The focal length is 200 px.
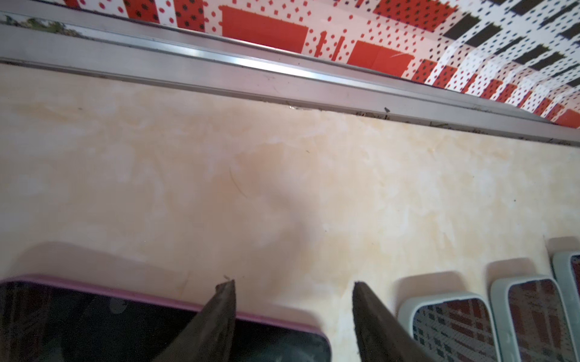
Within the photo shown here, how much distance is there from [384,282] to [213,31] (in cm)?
21.5

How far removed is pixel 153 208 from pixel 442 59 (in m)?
0.283

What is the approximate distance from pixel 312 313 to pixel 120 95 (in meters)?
0.157

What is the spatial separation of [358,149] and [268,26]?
118 millimetres

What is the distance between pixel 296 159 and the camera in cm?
13.6

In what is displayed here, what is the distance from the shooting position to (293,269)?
0.120m

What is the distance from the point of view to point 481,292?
0.163 m

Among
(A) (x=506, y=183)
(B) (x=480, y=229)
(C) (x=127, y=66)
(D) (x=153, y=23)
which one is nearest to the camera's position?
(C) (x=127, y=66)

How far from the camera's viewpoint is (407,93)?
0.696ft

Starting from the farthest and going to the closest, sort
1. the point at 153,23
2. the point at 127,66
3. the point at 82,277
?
1. the point at 153,23
2. the point at 127,66
3. the point at 82,277

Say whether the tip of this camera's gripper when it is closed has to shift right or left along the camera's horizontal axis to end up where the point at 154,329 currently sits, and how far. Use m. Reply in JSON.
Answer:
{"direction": "left", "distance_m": 0.060}

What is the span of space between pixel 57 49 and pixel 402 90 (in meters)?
0.263

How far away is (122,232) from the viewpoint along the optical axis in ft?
0.323

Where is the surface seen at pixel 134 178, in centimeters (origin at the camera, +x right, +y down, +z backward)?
(-8.2, 0.0, -10.5)

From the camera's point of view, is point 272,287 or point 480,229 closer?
point 272,287

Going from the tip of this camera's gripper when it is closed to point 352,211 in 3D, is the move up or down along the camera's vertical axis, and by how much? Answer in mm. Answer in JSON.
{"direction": "up", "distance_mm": 30}

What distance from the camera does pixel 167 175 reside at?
110 millimetres

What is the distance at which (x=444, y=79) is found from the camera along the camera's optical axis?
230mm

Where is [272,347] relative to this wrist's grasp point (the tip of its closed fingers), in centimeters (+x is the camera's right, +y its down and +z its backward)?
(-1.0, 2.7, -0.7)

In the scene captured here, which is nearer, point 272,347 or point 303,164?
point 272,347

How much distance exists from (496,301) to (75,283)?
26.2 cm

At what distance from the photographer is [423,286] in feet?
0.480

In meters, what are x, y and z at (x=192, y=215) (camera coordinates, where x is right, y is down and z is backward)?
(-0.055, 0.018, -0.110)

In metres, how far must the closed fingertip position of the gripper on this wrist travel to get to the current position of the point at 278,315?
0.028

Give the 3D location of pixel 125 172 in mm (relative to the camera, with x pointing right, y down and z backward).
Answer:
(-87, -3, -104)

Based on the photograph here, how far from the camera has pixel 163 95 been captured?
11.8cm
